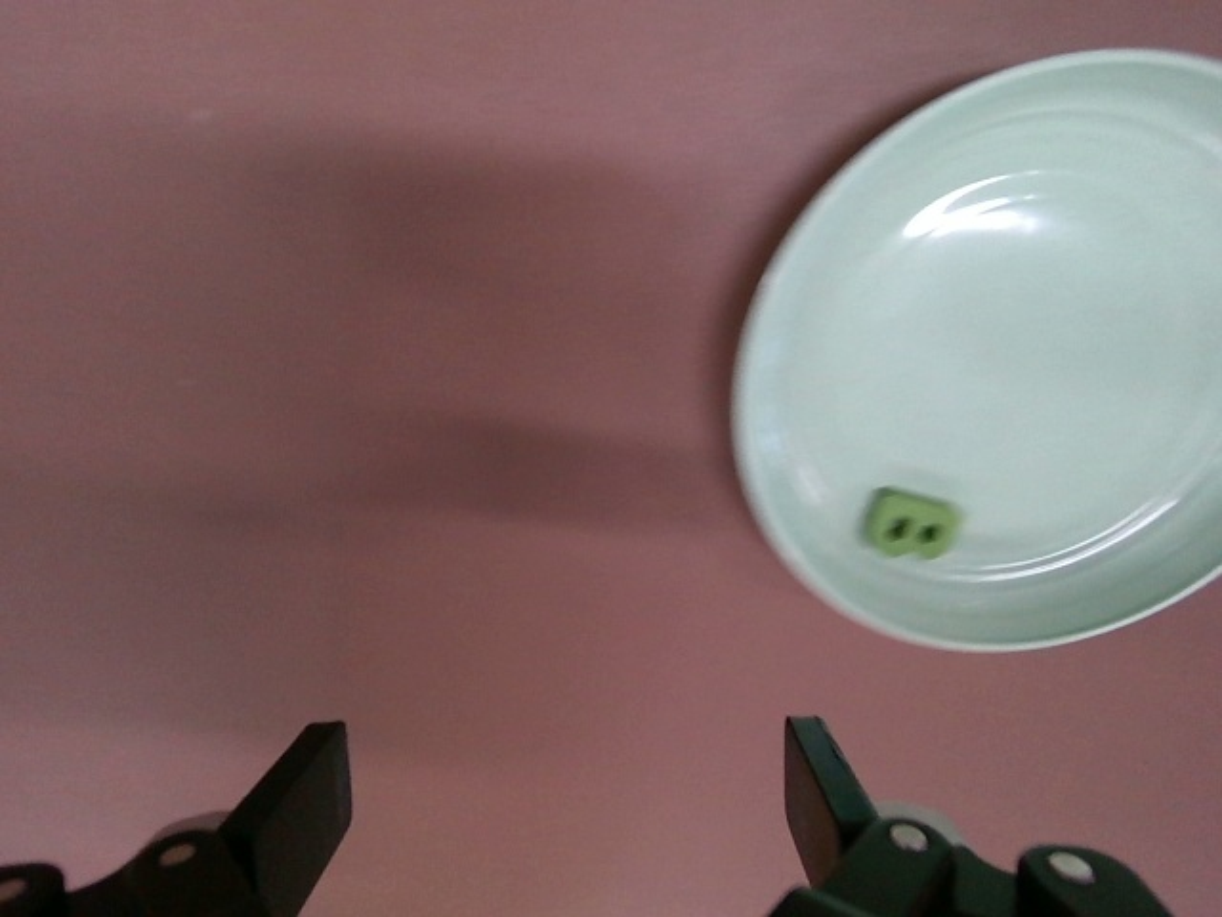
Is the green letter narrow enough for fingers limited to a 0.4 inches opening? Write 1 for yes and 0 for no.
0
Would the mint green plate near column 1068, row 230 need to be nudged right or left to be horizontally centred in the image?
left
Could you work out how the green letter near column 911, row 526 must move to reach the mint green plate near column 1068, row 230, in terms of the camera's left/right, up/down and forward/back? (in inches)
right 1.5 / up 3.9 / back 1.3
